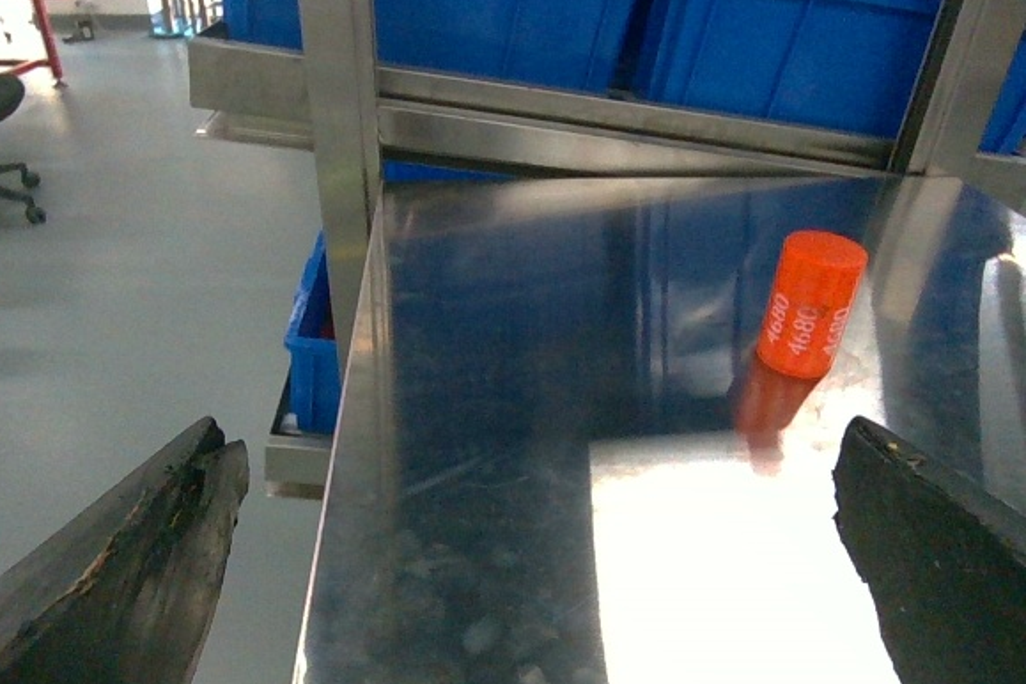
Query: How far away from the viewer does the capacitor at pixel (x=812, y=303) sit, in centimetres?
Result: It's roughly 42.6 centimetres from the lens.
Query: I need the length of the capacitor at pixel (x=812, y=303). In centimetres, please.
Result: I'd say 9.4 centimetres.
